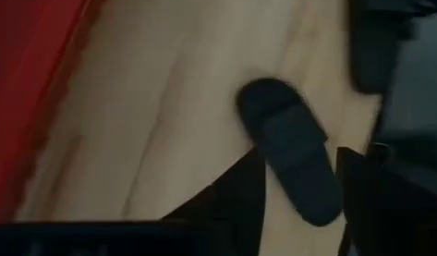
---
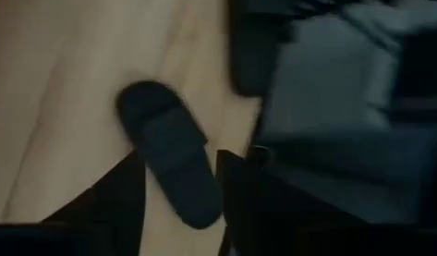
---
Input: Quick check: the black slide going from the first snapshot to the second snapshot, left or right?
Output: left
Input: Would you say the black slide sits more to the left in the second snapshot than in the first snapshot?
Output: yes
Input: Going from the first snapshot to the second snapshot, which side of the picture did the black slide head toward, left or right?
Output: left
